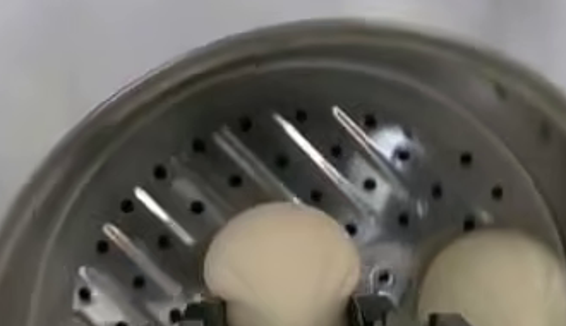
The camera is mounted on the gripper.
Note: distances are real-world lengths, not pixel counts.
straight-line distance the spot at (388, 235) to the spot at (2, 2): 31.0 cm.
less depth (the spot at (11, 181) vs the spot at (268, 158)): The spot at (268, 158).
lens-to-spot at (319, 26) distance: 20.8 cm.
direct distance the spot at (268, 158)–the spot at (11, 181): 22.4 cm.
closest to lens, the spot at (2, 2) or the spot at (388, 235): The spot at (388, 235).
